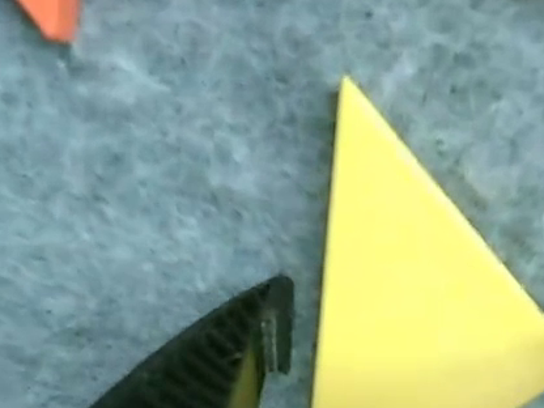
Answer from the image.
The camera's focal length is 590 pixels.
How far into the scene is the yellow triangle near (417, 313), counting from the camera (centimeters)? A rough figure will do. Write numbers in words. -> Eleven centimetres.
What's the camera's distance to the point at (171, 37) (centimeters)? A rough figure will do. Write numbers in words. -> Ten centimetres.
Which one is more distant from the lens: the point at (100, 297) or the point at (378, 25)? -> The point at (100, 297).
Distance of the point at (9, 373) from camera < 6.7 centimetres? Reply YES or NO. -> NO.
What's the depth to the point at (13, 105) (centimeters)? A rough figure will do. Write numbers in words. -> Eleven centimetres.
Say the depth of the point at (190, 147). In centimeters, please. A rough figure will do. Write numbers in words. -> Eleven centimetres.
